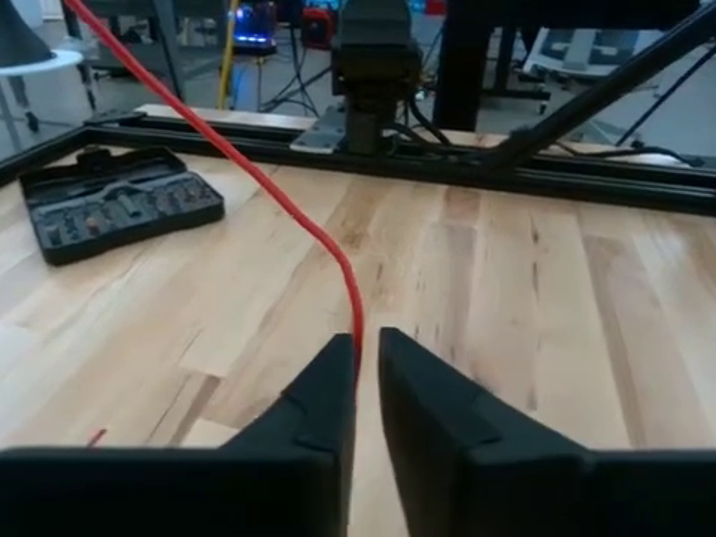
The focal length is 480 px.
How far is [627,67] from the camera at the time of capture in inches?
17.10

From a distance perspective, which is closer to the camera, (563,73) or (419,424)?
(419,424)

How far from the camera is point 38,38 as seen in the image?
154.2 centimetres

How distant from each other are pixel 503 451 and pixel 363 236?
37.4 cm

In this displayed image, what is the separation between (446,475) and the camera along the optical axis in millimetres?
66

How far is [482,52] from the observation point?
0.839 metres

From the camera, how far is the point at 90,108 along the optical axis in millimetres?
3142

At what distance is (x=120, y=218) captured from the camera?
1.328 ft

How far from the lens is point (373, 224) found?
1.460 ft

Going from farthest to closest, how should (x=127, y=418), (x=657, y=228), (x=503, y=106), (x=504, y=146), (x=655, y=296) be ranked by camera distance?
(x=503, y=106) → (x=504, y=146) → (x=657, y=228) → (x=655, y=296) → (x=127, y=418)

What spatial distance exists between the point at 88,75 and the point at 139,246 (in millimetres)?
3642

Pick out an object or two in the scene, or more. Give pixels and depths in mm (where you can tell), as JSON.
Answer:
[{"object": "red wire", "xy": [355, 331]}, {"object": "black tool case", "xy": [117, 202], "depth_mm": 430}]

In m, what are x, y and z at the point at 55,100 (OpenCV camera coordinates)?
(-2.142, -1.192, 3.259)

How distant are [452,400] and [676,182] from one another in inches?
21.84

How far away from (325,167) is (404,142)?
97 mm

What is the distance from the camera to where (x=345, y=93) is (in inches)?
20.09

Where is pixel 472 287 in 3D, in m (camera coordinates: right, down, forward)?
(0.085, 0.014, 0.370)
